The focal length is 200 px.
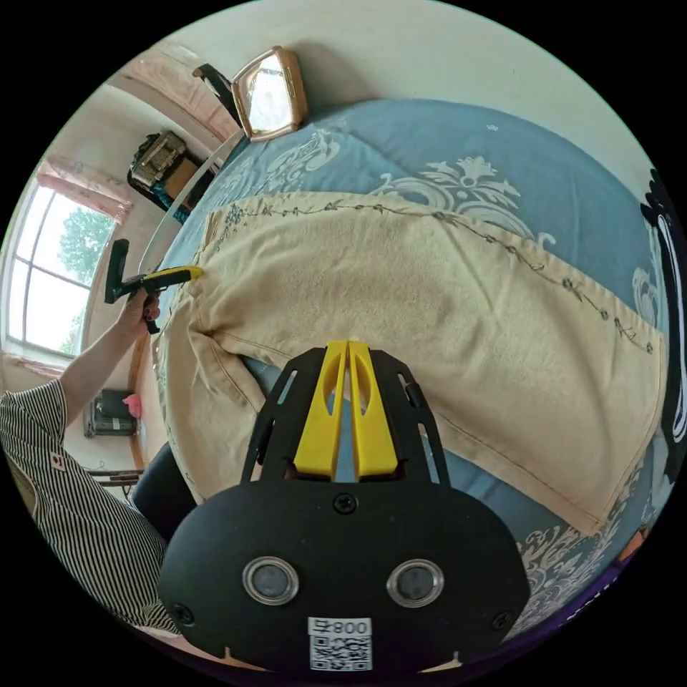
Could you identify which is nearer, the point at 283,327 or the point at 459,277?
the point at 459,277

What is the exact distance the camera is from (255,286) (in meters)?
0.305

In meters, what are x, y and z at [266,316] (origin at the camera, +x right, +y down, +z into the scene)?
(-0.127, -0.052, 0.298)

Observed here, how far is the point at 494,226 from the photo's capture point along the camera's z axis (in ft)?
0.608

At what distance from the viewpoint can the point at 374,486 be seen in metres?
0.049

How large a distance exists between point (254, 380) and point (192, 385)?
20.0 cm

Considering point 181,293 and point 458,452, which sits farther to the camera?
point 181,293

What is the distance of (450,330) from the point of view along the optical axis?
0.208 metres

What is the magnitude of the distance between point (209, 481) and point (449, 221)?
0.590 metres

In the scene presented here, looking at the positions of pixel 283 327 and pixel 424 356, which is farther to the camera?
pixel 283 327

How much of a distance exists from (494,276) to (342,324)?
200 mm

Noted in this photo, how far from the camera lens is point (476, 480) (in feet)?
0.537

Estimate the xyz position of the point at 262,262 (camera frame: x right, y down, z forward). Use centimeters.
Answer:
(-14.6, -15.2, 31.2)

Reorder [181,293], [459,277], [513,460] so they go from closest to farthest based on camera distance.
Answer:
1. [513,460]
2. [459,277]
3. [181,293]

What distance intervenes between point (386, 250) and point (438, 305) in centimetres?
10.0

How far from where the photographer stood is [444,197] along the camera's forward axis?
229mm

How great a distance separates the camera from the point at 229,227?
418 mm

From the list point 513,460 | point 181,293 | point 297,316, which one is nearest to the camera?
point 513,460

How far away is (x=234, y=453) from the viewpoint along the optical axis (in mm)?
279

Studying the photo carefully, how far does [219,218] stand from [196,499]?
72.4 cm

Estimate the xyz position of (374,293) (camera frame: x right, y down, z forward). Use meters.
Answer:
(0.035, -0.072, 0.249)

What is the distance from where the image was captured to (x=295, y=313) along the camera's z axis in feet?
0.923

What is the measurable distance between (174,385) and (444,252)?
1.943 feet
